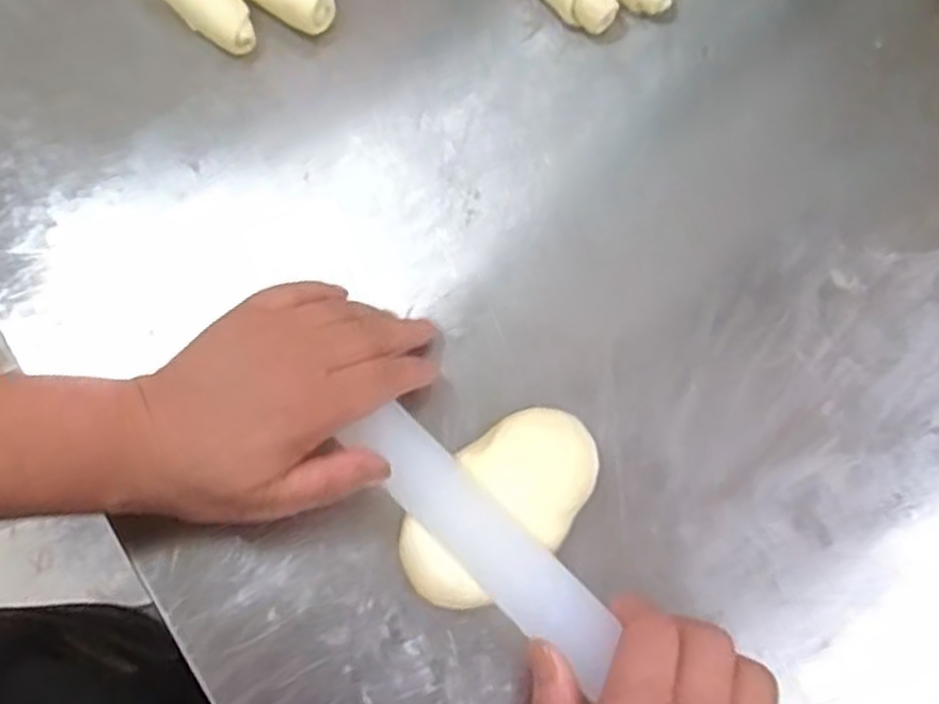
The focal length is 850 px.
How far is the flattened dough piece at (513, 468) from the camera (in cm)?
39.0
